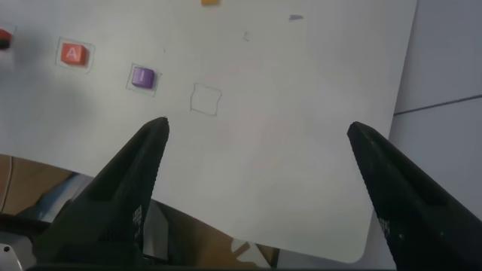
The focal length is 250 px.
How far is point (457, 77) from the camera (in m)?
0.389
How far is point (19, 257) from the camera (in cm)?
37.4
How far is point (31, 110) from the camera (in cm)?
39.0
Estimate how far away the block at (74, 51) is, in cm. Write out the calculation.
Physical span ~ 3.3 cm
Opposite edges: (73, 64), (75, 43)
Span in pixels = sqrt((75 - 73)**2 + (64 - 43)**2) = 21 px
Depth = focal length * physical span / span in pixels = 250 * 3.3 / 21 = 39.3 cm
